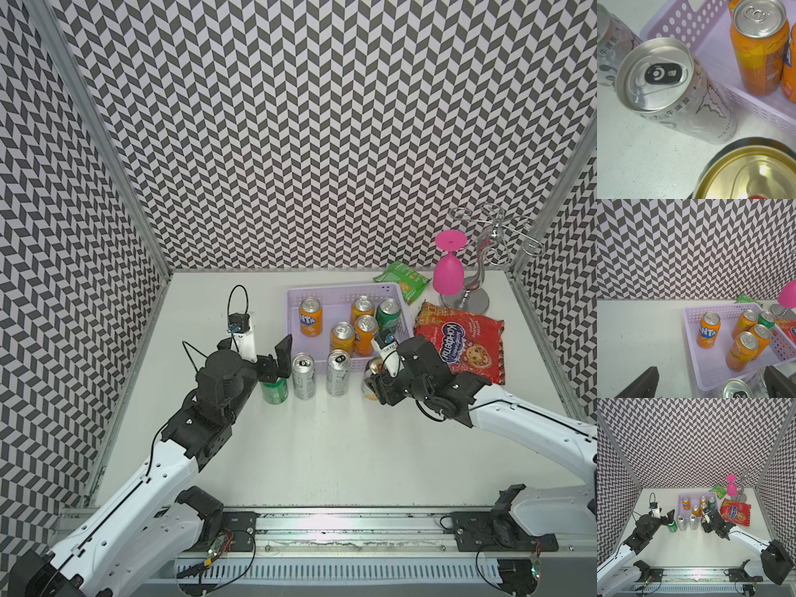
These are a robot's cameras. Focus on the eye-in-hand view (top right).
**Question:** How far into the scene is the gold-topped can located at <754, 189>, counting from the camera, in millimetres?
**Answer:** 59 millimetres

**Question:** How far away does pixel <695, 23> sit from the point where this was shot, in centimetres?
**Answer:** 29.8 centimetres

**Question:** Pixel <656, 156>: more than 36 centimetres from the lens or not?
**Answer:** no

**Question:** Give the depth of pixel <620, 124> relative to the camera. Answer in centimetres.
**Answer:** 30.5 centimetres

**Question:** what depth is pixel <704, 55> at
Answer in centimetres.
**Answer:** 29.3 centimetres

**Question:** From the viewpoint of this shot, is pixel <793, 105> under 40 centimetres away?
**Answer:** yes

